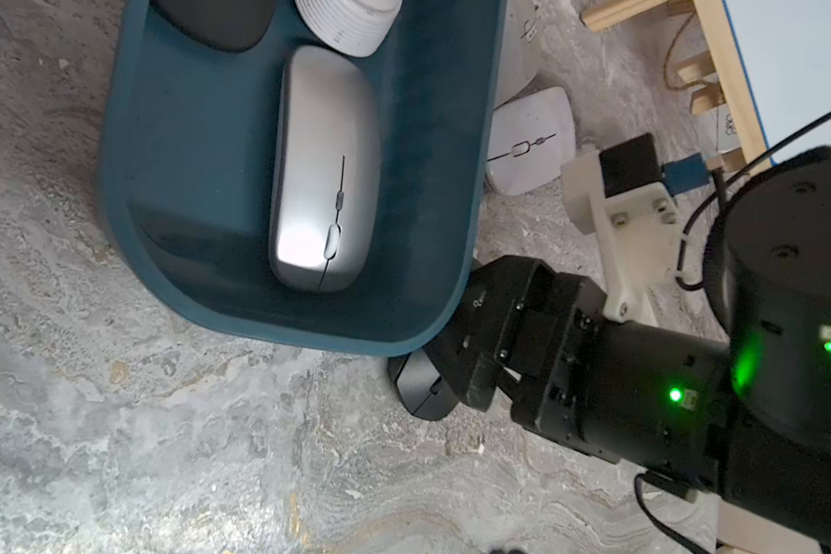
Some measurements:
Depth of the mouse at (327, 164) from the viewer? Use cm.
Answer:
23.7 centimeters
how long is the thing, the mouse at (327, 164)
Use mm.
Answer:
107 millimeters
